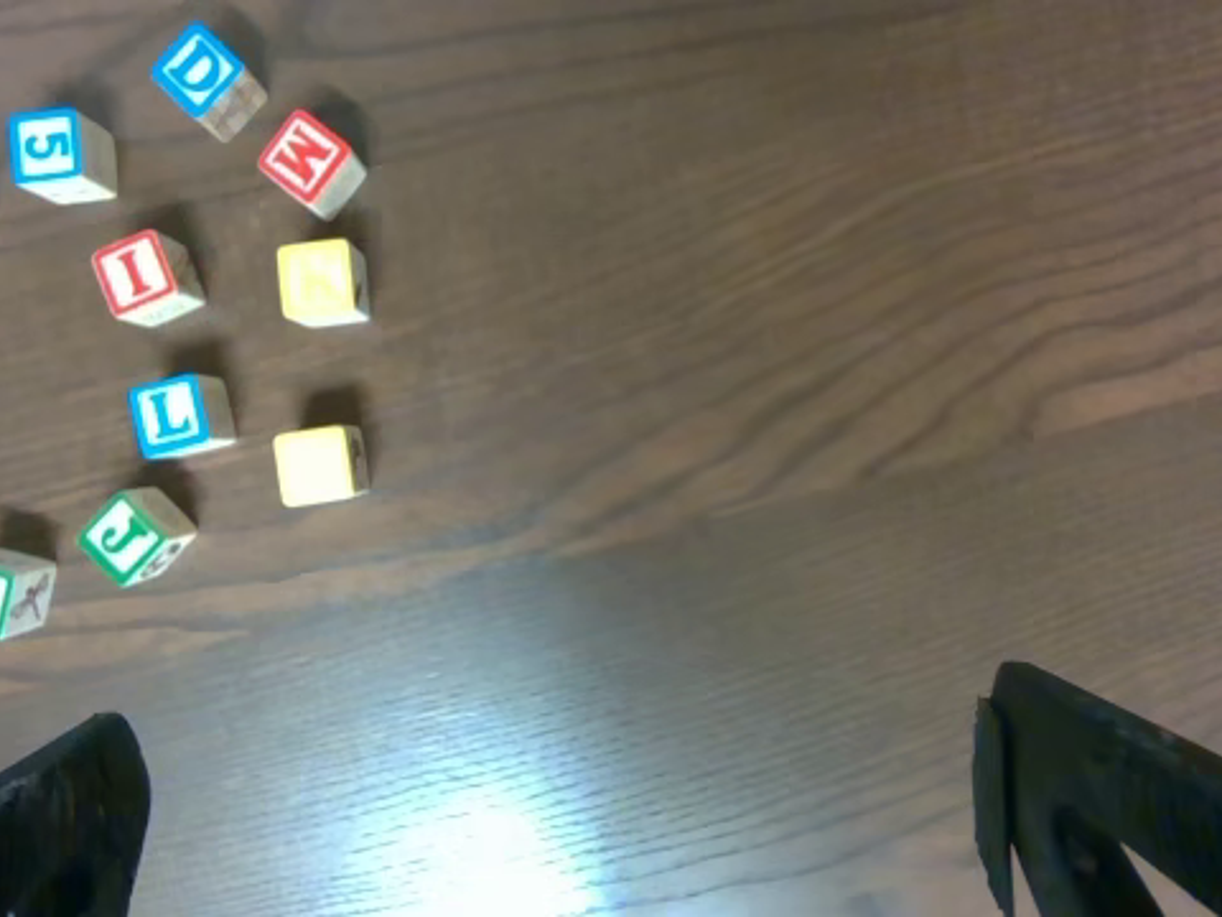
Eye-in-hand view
**Question:** Exceeds 5.8 cm in width: the green-framed cube at pixel [141, 533]?
**Answer:** no

